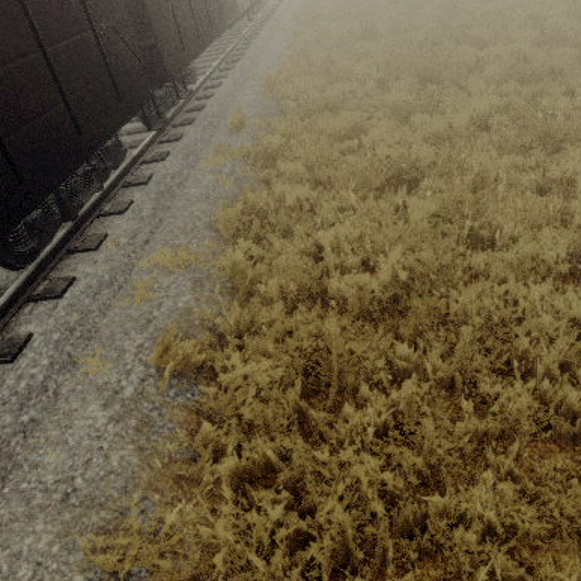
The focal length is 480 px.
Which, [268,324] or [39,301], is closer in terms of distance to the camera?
[268,324]

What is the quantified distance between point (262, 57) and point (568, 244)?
13.7 meters

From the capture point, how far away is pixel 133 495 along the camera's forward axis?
3508 mm

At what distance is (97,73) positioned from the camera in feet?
20.2

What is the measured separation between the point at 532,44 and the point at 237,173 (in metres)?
8.44

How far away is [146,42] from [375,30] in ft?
32.4

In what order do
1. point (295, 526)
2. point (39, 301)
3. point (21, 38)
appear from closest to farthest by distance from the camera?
1. point (295, 526)
2. point (21, 38)
3. point (39, 301)

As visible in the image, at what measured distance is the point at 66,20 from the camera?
221 inches

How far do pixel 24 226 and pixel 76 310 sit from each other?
1168 mm

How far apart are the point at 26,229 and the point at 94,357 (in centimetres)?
186

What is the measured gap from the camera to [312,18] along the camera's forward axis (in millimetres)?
21295

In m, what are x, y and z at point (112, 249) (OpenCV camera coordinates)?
(-2.34, -0.53, 6.31)

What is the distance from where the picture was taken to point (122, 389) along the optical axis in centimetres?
428

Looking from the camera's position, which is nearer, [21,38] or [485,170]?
[21,38]

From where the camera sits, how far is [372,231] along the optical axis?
20.0 ft

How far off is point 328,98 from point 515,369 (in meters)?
8.23

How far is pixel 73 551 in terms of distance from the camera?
10.2ft

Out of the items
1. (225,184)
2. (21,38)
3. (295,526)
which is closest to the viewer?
(295,526)

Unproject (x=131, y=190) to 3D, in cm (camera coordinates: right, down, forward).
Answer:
(-259, -162, 790)

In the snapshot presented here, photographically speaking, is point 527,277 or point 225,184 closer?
point 527,277

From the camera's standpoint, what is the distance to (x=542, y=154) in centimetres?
693

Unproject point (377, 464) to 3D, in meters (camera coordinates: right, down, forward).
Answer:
(0.55, 1.12, 3.07)

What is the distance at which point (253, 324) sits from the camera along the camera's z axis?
5051mm
